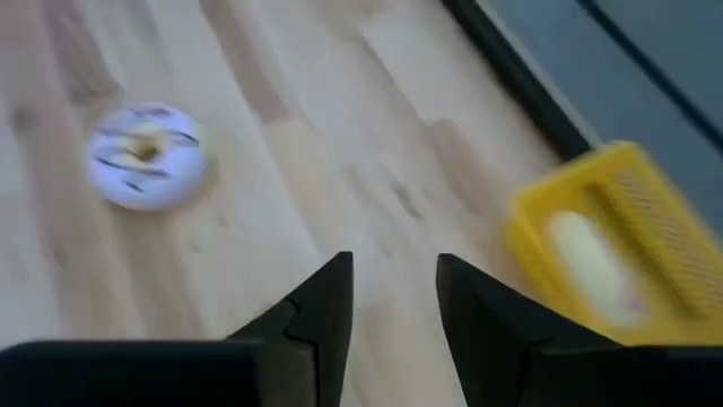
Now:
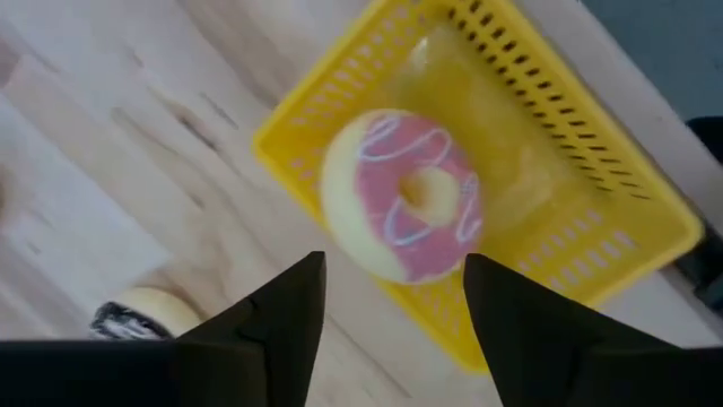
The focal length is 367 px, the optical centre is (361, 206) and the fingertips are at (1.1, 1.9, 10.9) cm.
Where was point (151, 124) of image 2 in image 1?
[372, 186]
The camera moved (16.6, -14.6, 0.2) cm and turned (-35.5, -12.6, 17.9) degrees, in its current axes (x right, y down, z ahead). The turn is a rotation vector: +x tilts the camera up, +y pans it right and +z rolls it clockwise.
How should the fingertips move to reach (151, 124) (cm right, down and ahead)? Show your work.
Same point in image 1: (372, 186)
Lens distortion: small
With the camera's turn undone = (372, 186) rotated by (35.5, 12.6, -17.9) degrees = (418, -109)
Shift in x = 418 - 151 = 267 px
Pixels from centre = 418 - 361 = 57 px
Depth = (focal length × move right - pixels from centre × move ahead) / shift = (367 × 16.6 - 57 × 0.2) / 267 = (6092.2 - 11.4) / 267 = 6080.8 / 267 = 22.8 cm
Right of the camera ≈ -13.2 cm
Down from the camera ≈ -5.1 cm
Offset = (right, down, depth) - fingertips = (-13.2, -5.1, 22.8) - (1.1, 1.9, 10.9) = (-14.3, -7.0, 11.9) cm
Between the fingers? no
